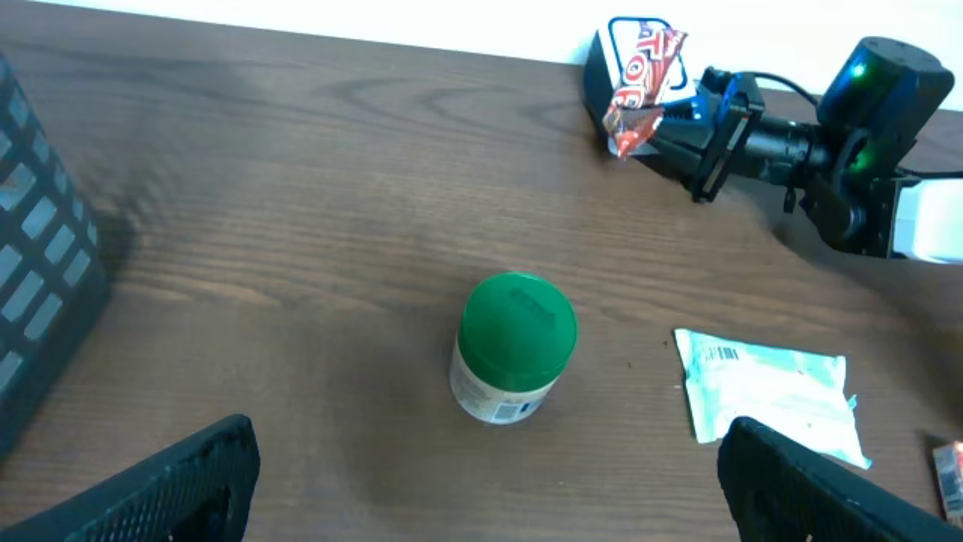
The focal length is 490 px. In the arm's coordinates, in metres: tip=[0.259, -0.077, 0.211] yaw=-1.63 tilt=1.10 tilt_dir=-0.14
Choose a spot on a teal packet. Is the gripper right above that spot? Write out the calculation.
Teal packet: at (771, 384)
Where the gripper would land: below the picture
Offset right in the picture ≈ 0.231 m
Offset up in the picture ≈ 0.108 m
Picture right, in the arm's axes = (cos(yaw), sin(yaw)) = (cos(-1.63), sin(-1.63)) = (-0.059, -0.998)
Picture up, in the arm's axes = (-sin(yaw), cos(yaw)) = (0.998, -0.059)
Move = offset right * picture right + offset up * picture up = 0.231 * (-0.059, -0.998) + 0.108 * (0.998, -0.059) = (0.094, -0.237) m
New position = tip + move = (0.259, -0.077) + (0.094, -0.237) = (0.353, -0.314) m
Distance to move = sqrt(0.094^2 + (-0.237)^2) = 0.255 m
Lined up (within 0.02 m)? 0.255 >= 0.02, so no
